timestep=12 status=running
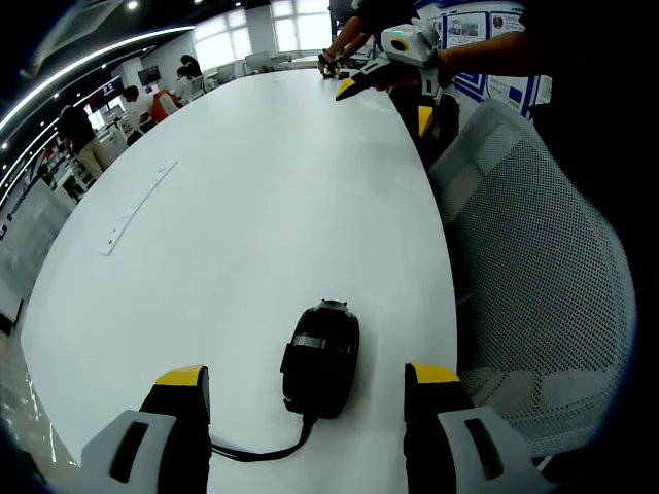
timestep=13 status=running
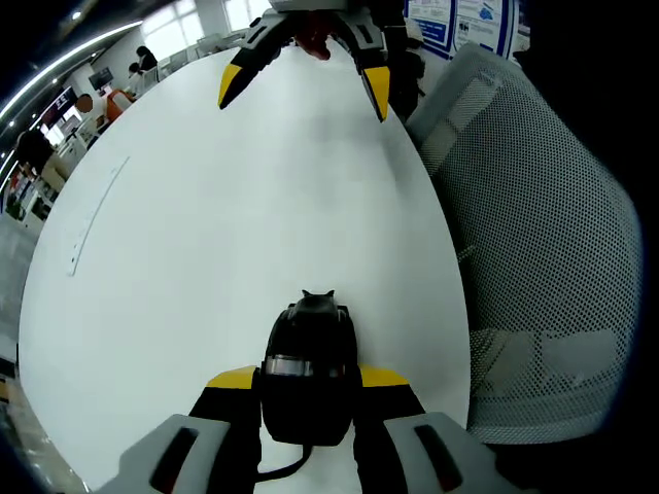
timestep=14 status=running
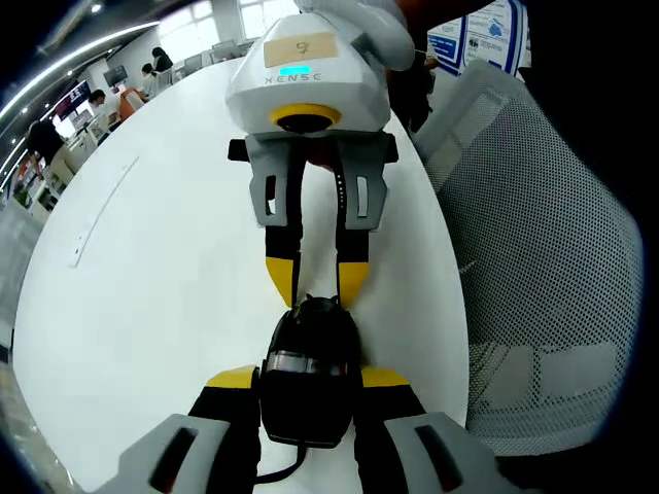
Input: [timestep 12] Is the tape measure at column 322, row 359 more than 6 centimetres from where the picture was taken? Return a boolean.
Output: true
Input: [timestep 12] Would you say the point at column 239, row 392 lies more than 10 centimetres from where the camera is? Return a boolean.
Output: true
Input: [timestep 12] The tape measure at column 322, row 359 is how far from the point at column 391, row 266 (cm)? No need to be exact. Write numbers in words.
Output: sixteen centimetres
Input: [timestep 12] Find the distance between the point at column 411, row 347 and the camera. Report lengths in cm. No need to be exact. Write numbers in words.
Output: nineteen centimetres
